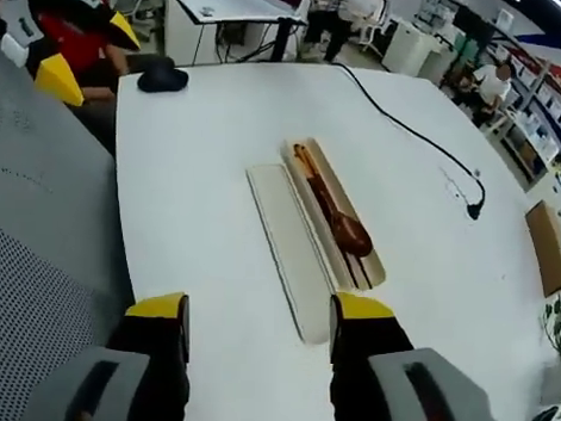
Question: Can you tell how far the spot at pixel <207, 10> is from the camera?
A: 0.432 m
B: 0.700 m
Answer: A

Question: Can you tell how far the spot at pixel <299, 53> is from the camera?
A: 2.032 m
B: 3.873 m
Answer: A

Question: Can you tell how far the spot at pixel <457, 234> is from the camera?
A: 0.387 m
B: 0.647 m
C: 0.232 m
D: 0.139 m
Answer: A

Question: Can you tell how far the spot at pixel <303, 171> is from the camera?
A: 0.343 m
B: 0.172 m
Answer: A

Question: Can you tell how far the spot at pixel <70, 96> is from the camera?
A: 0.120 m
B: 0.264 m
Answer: A

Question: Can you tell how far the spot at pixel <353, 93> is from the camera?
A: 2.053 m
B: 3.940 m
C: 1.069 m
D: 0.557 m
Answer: D

